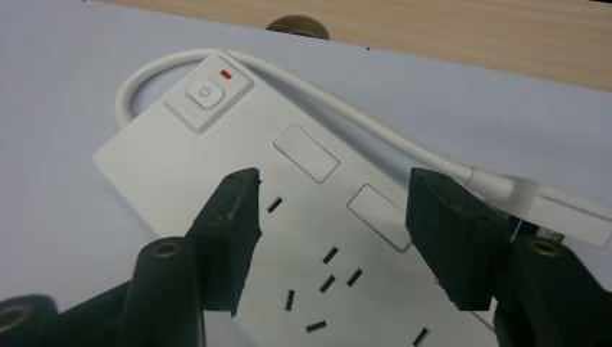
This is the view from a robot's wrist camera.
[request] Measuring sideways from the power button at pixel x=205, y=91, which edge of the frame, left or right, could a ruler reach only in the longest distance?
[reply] Right
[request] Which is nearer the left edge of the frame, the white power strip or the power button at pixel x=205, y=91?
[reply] The power button
